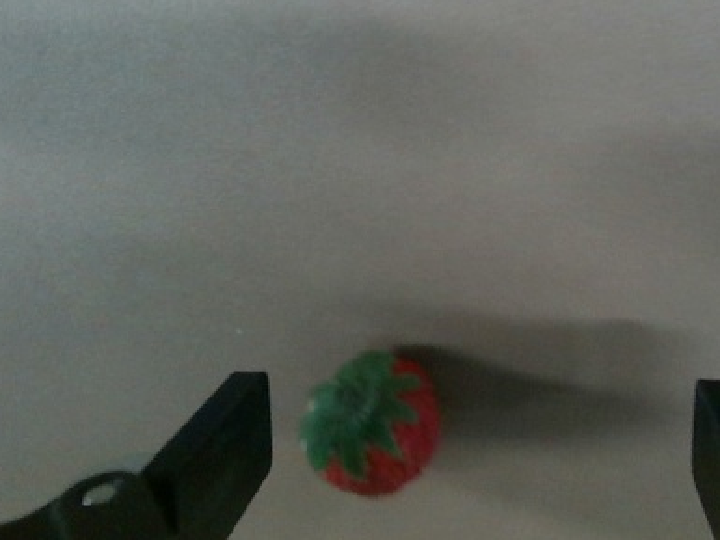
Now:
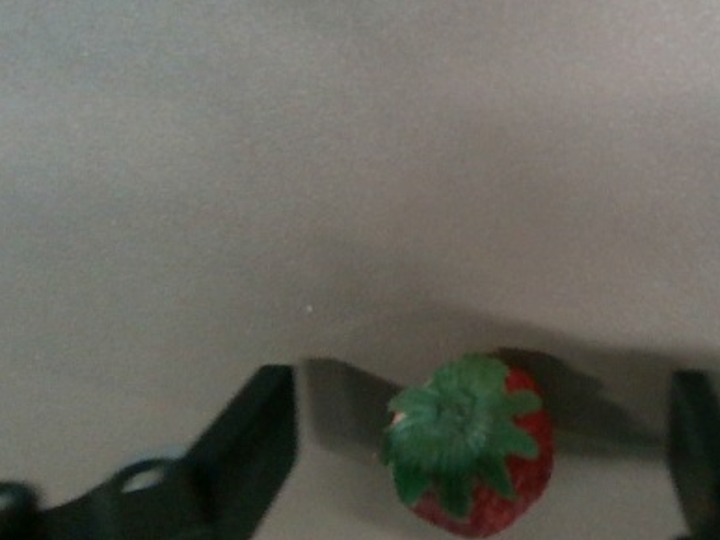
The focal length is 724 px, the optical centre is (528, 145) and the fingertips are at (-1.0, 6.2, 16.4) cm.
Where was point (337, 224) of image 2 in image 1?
[262, 257]
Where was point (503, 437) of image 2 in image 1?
[389, 411]
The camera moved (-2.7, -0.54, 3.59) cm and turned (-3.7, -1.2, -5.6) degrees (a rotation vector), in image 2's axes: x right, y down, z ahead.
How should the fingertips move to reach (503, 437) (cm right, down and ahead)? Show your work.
Match in image 1: (389, 411)
Lens distortion: small
Without the rotation = (389, 411) rotated by (3.7, 1.2, 5.6) degrees = (385, 345)
Disparity in x = 385 - 503 = -118 px
Pixels from centre = 385 - 528 = -143 px
Depth = (focal length × move right - pixels from centre × move ahead) / disparity = (724 × (-2.7) - (-143) × 3.59) / (-118) = (-1954.8 - (-513.37)) / (-118) = -1441.43 / (-118) = 12.2 cm
Right of the camera = (x - centre x) × depth / focal length = (503 - 528) × 12.2 / 724 = -0.4 cm
Down from the camera = (y - centre y) × depth / focal length = (437 - 145) × 12.2 / 724 = 4.9 cm
Offset = (right, down, depth) - fingertips = (-0.4, 4.9, 12.2) - (-1.0, 6.2, 16.4) = (0.6, -1.3, -4.2) cm
Between the fingers? maybe
